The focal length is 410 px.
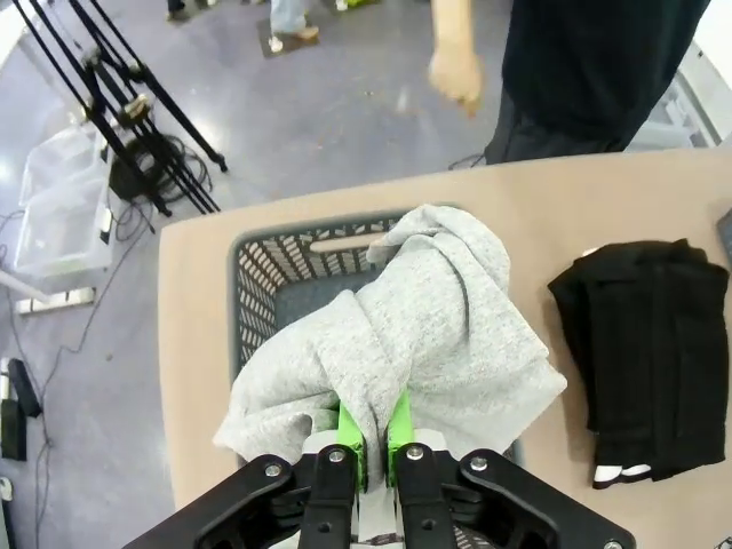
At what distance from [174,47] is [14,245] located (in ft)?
4.678

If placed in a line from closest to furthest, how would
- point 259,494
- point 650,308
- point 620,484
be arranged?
1. point 259,494
2. point 650,308
3. point 620,484

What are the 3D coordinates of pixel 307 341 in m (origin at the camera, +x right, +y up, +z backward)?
(-0.019, -0.022, -0.134)

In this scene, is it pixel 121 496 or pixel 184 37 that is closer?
pixel 121 496

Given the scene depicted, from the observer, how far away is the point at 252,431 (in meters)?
0.138

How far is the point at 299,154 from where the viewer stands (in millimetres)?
1612

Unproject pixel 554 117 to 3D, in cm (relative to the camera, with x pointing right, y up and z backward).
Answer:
(31.2, 26.2, -60.1)

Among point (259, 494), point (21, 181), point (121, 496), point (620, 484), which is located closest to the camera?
point (259, 494)

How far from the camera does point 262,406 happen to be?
0.141 meters

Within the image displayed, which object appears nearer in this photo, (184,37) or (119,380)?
(119,380)

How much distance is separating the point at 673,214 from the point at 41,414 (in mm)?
2100

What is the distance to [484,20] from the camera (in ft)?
6.142

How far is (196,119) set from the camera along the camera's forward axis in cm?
173.5

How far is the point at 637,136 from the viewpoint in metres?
1.465

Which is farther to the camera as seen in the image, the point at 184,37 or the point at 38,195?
the point at 184,37

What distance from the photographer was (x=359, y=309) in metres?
0.139

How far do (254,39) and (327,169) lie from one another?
1.021 meters

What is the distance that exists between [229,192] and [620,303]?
4.943ft

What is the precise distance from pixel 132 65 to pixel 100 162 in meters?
0.809

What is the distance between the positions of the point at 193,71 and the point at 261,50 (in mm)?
377

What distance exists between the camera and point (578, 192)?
49.7cm

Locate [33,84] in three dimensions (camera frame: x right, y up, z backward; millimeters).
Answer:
(-2430, 1402, -2066)

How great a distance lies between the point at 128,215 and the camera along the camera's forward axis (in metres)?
1.567
